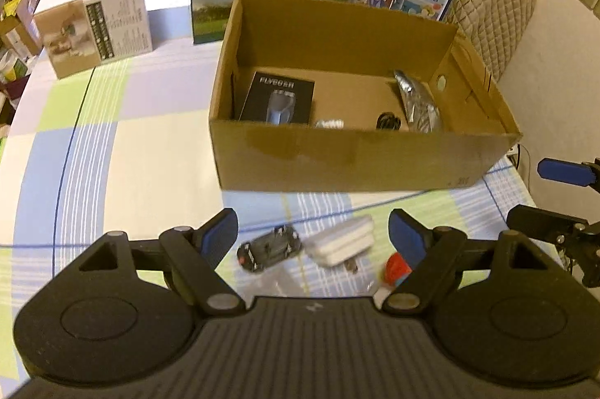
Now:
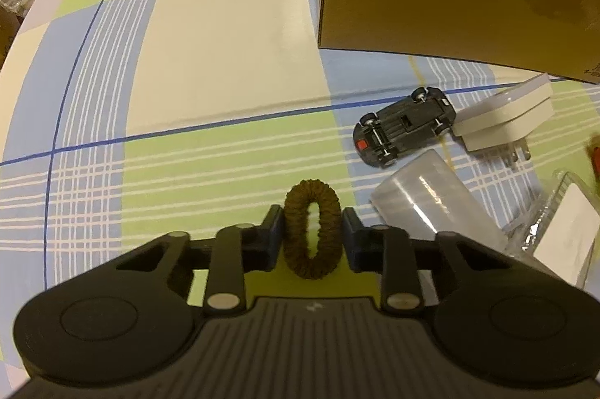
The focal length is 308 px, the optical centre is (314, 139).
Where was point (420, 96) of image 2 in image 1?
[280, 231]
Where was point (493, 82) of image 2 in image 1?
[350, 207]
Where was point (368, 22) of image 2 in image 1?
[249, 179]
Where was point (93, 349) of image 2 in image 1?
on the gripper
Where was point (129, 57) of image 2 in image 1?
[100, 184]
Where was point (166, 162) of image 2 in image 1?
hidden
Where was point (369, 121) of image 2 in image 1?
[246, 246]
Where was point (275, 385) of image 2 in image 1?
on the gripper
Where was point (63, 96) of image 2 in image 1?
[56, 205]
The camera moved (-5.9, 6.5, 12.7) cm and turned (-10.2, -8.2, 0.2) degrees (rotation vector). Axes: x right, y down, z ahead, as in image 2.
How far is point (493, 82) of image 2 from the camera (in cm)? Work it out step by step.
Same point in image 1: (350, 207)
Lens distortion: too large to triangulate
Estimated depth ≈ 22.5 cm
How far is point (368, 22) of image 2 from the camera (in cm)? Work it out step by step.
Same point in image 1: (249, 179)
Lens distortion: too large to triangulate
Estimated depth ≈ 19.8 cm
